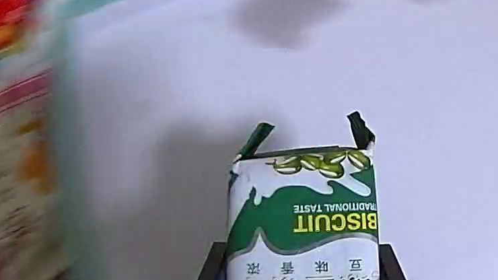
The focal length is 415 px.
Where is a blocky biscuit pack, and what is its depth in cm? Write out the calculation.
Position in the image: (305, 264)
Edges: (227, 248), (378, 245)
Apparent size = sqrt((378 - 227)**2 + (248 - 245)**2) = 151 px
Real size ~ 3.8 cm
Distance from the camera = focal length * real size / apparent size = 415 * 3.8 / 151 = 10.4 cm
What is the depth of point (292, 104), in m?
0.186
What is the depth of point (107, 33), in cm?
20.7
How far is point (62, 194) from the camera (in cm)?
16.1
